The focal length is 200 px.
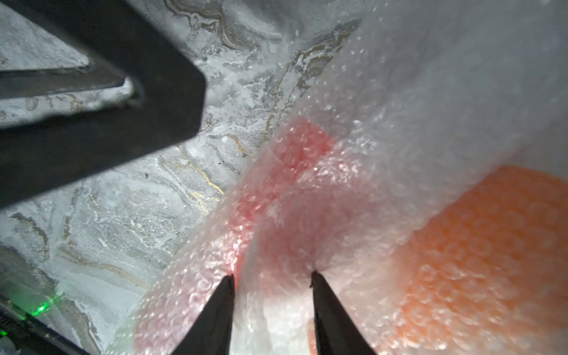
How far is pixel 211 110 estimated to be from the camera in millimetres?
169

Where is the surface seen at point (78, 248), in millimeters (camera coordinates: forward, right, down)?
(193, -192, 68)

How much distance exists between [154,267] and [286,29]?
0.23 m

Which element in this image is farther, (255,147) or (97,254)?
(97,254)

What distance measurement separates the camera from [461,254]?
92 mm

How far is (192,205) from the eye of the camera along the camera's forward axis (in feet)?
0.59

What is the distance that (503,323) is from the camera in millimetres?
90

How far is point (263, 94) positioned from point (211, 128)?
5.2 centimetres

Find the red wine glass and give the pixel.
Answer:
(304, 144)

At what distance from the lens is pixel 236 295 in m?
0.10

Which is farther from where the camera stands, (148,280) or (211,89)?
(148,280)

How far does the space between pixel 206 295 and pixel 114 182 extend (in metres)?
0.13

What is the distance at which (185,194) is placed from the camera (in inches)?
7.03

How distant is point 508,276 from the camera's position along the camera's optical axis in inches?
3.36

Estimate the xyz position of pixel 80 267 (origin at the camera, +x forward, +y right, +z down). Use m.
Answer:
(0.195, -0.192, 0.085)

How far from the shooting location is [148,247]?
18.7 cm

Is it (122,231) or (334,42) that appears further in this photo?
(122,231)
